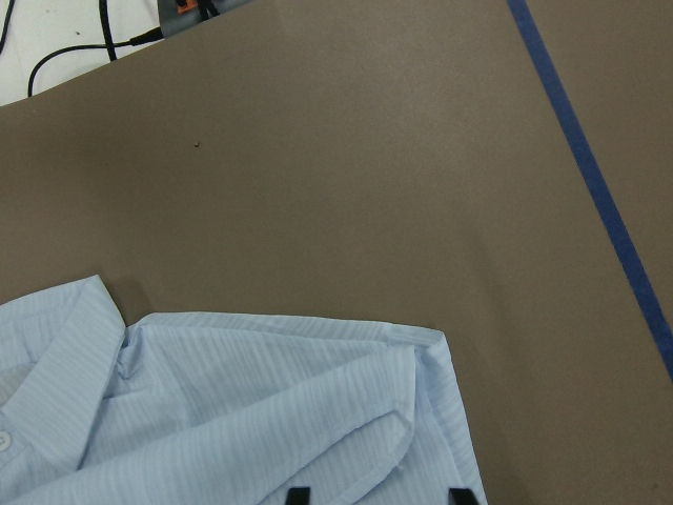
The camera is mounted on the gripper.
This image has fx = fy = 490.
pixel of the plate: not in view
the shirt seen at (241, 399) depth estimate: 28 cm
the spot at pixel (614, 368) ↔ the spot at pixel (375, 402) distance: 13 cm
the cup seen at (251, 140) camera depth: can't see any cup
